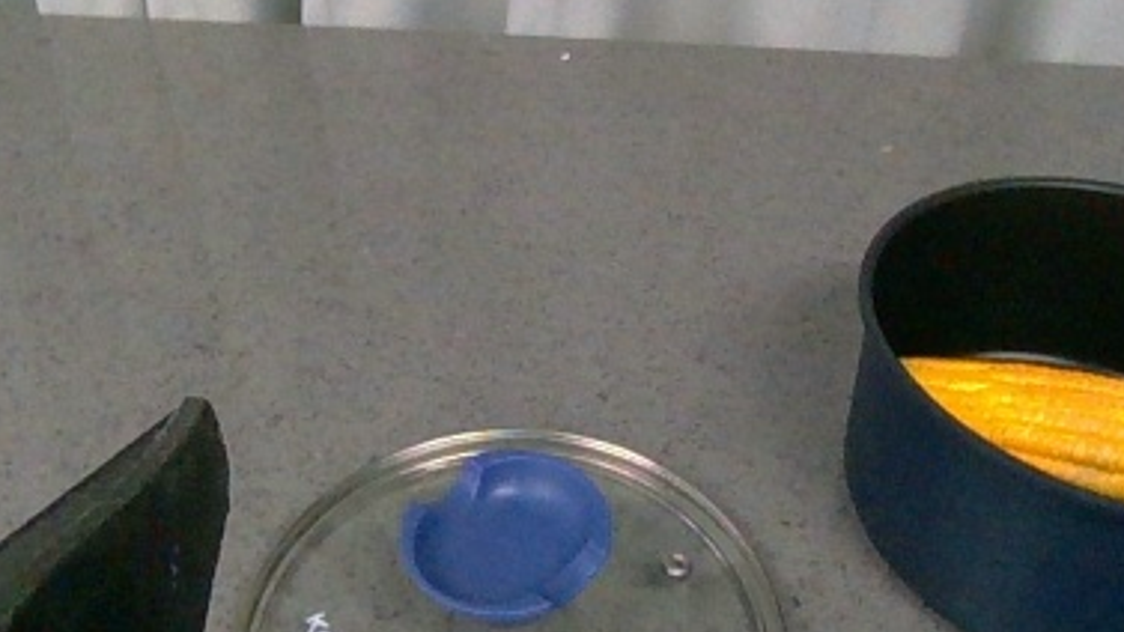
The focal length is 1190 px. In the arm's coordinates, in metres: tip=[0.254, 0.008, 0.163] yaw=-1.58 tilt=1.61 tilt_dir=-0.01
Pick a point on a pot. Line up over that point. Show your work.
Pot: pixel (1033, 508)
Going straight down, the gripper lands: below the image
Gap right in the image ≈ 0.119 m
Gap up in the image ≈ 0.165 m
Image right, in the arm's axes = (cos(yaw), sin(yaw)) = (cos(-1.58), sin(-1.58)) = (-0.009, -1.000)
Image up, in the arm's axes = (-sin(yaw), cos(yaw)) = (1.000, -0.009)
Move = gap right × image right + gap up × image up = 0.119 × (-0.009, -1.000) + 0.165 × (1.000, -0.009) = (0.164, -0.120) m
Target = tip + move = (0.254, 0.008) + (0.164, -0.120) = (0.418, -0.112) m
Length of the move = √(0.164² + (-0.120)²) = 0.203 m
Lined up to begin with (within 0.02 m)? 0.203 ≥ 0.02, so no
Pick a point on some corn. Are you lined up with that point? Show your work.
Corn: pixel (1095, 430)
Going straight down, the gripper lands: below the image
Gap right in the image ≈ 0.158 m
Gap up in the image ≈ 0.214 m
Image right, in the arm's axes = (cos(yaw), sin(yaw)) = (cos(-1.58), sin(-1.58)) = (-0.009, -1.000)
Image up, in the arm's axes = (-sin(yaw), cos(yaw)) = (1.000, -0.009)
Move = gap right × image right + gap up × image up = 0.158 × (-0.009, -1.000) + 0.214 × (1.000, -0.009) = (0.213, -0.160) m
Target = tip + move = (0.254, 0.008) + (0.213, -0.160) = (0.467, -0.152) m
Length of the move = √(0.213² + (-0.160)²) = 0.266 m
Lined up (within 0.02 m)? 0.266 ≥ 0.02, so no
